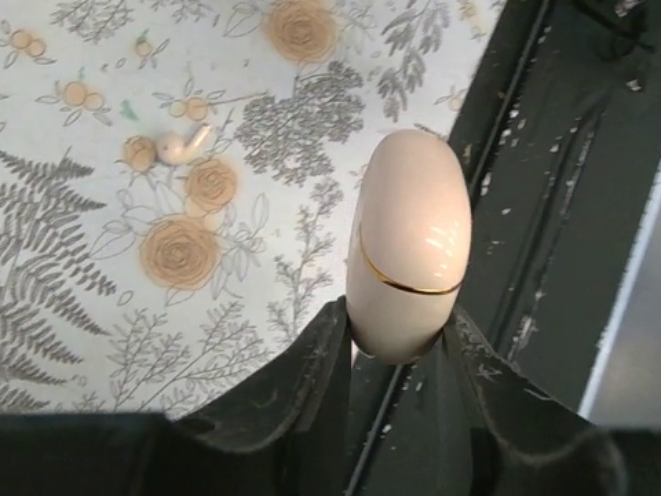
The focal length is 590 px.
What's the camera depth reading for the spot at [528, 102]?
Estimated at 37.7 centimetres.
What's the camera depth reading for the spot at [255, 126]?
Estimated at 34.3 centimetres.
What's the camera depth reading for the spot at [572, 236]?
Estimated at 37.7 centimetres.
